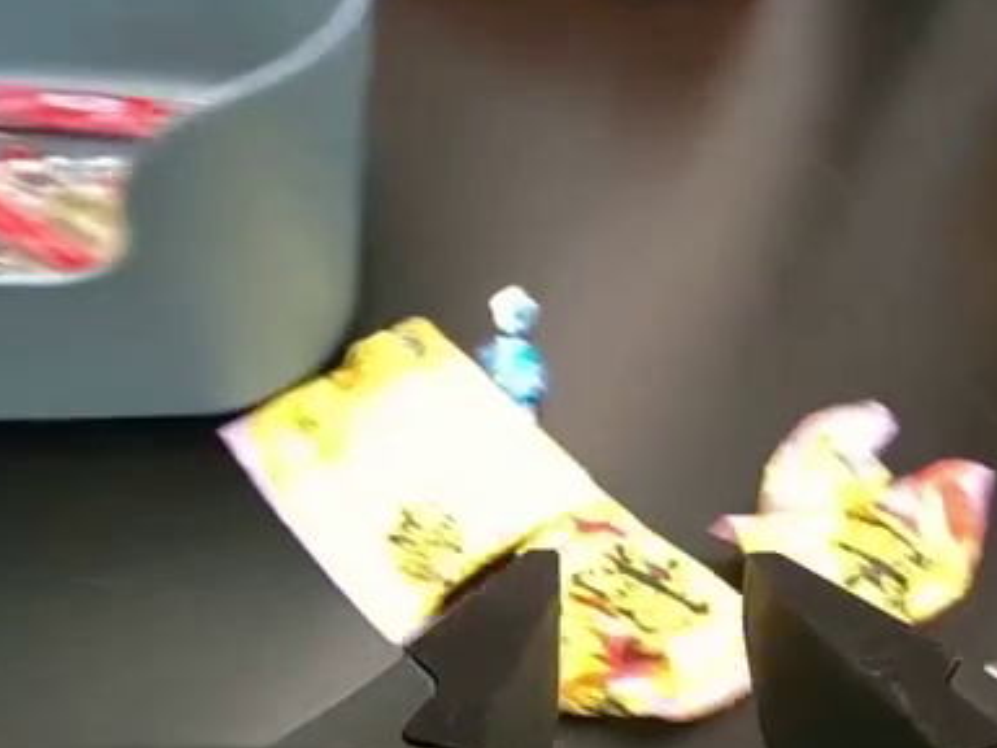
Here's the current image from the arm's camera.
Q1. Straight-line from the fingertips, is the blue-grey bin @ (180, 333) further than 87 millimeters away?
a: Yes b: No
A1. a

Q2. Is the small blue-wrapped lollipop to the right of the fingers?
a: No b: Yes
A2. a

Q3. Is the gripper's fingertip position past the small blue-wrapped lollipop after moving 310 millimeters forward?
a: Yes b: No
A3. a

